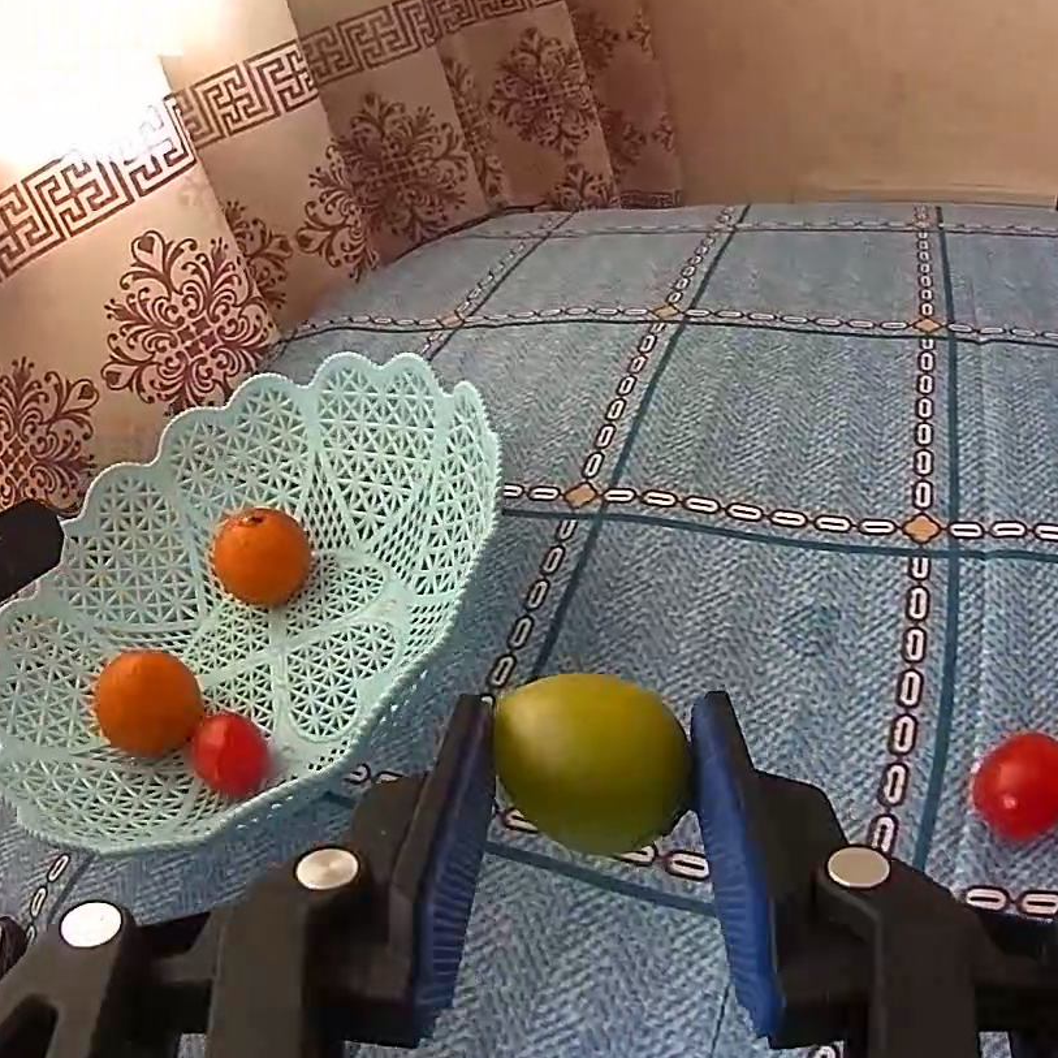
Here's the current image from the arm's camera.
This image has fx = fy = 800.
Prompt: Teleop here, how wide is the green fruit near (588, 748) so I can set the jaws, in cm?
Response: 2.7 cm

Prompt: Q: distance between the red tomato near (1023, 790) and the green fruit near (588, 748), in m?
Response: 0.128 m

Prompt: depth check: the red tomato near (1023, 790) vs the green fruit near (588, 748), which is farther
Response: the red tomato

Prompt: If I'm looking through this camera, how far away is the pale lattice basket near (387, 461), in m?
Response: 0.315 m

